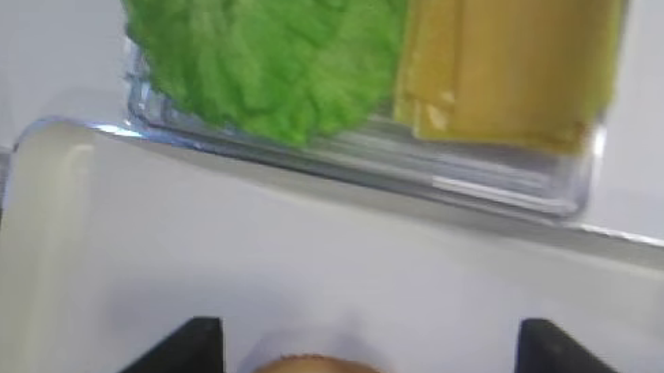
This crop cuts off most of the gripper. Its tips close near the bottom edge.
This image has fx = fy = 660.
Where does the lettuce sit, left or right, with respect to the gripper?
Left
By how much should the gripper move forward to bring its tips level with the lettuce? No need to be exact.
Approximately 200 millimetres
wrist cam: the lettuce above or below the jaws' center line, how far
No need to be exact.
Up by 43 millimetres
